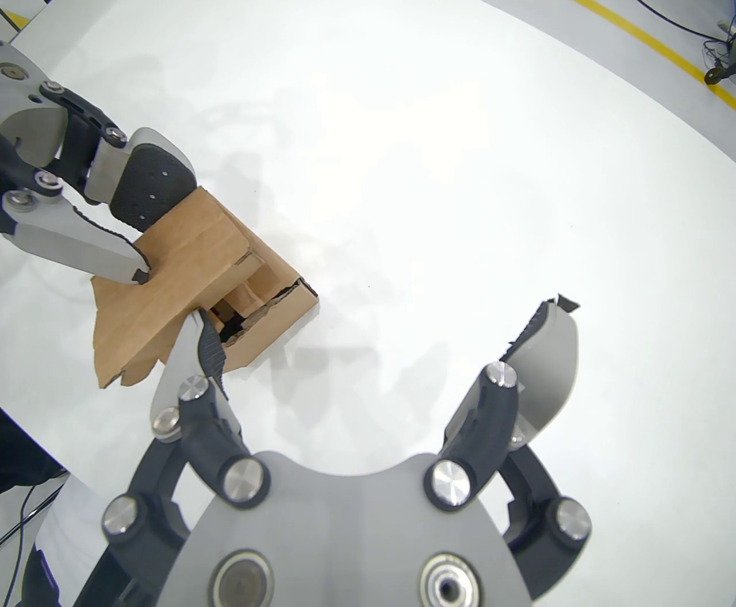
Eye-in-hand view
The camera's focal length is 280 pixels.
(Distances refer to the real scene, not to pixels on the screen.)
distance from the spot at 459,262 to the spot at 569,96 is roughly 0.215 m
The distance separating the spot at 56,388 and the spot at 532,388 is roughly 0.337 m.
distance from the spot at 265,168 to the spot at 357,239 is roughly 0.105 m
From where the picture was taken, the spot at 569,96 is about 0.254 m away.
